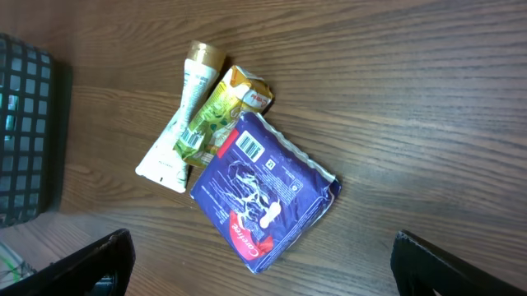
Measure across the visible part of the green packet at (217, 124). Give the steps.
Real size ~ 13.2 cm
Edges: (186, 162), (257, 77)
Size in pixels = sqrt((257 - 186)**2 + (162 - 77)**2) = 111 px
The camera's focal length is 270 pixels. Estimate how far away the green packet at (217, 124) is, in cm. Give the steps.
Depth = focal length * real size / size in pixels = 270 * 13.2 / 111 = 32.1 cm
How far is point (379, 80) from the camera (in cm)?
28.0
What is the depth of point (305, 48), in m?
0.321
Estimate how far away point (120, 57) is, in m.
0.498
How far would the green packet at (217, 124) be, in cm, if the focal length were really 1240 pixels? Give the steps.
Depth = focal length * real size / size in pixels = 1240 * 13.2 / 111 = 147.5 cm
